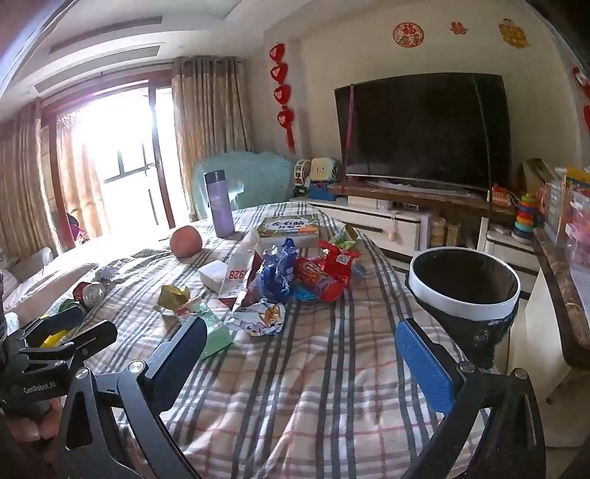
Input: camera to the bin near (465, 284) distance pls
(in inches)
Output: around 14.2 inches
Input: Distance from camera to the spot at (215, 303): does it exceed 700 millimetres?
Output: no
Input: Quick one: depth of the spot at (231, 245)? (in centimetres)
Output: around 55.6 centimetres
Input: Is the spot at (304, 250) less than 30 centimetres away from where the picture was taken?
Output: no
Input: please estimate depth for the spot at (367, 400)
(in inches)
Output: around 6.7 inches
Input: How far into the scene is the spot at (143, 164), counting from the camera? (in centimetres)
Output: around 293.2 centimetres
